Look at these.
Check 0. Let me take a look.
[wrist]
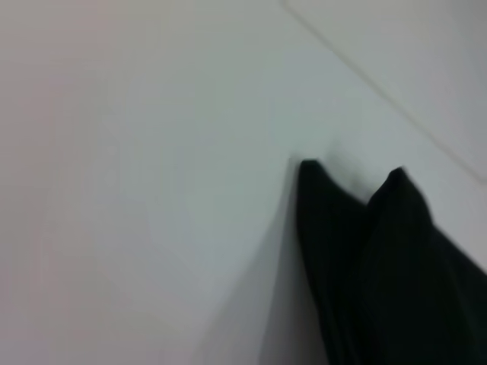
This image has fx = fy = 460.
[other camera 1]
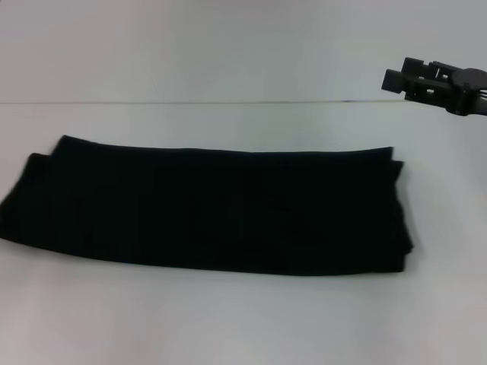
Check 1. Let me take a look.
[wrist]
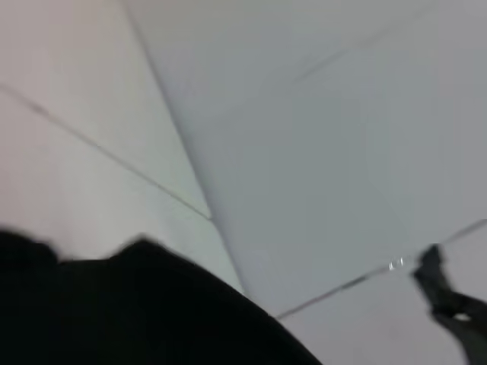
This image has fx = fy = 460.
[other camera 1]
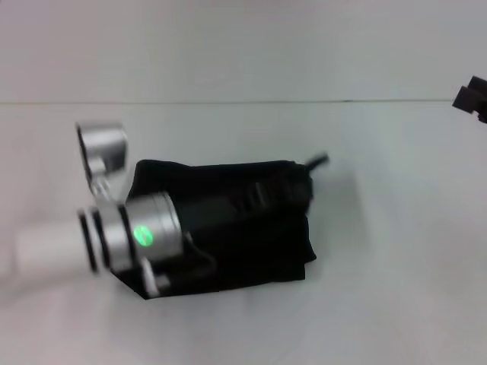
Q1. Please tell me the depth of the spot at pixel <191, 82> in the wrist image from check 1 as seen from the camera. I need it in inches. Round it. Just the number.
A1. 36

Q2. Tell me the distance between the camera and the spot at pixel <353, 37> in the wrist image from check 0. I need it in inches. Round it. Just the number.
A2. 15

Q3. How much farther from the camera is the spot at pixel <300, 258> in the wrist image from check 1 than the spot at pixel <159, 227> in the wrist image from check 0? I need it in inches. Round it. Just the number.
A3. 22

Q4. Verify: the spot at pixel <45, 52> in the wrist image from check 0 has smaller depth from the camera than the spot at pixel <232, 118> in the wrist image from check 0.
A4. Yes.

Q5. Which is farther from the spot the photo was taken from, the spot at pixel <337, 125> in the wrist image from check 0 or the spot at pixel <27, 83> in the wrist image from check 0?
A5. spot at pixel <337, 125> in the wrist image from check 0

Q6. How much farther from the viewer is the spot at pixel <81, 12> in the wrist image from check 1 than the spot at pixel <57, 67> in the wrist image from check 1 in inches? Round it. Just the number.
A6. 7

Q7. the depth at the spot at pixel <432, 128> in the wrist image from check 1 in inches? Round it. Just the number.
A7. 30

